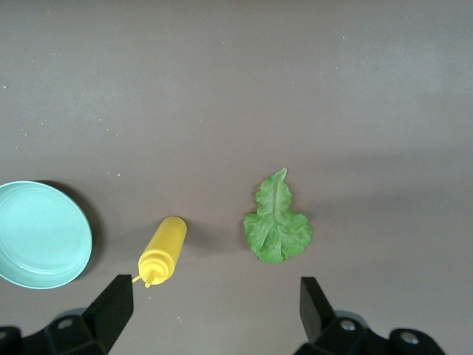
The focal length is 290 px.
Q: In a mirror-image copy of the picture, is the yellow squeeze bottle seen at (157,262) farther left than the leaf?
(a) yes
(b) no
A: b
Q: Suppose a straight sweep across the picture passes the yellow squeeze bottle seen at (157,262) and then the leaf. Does it end on the left or right side?
(a) right
(b) left
A: a
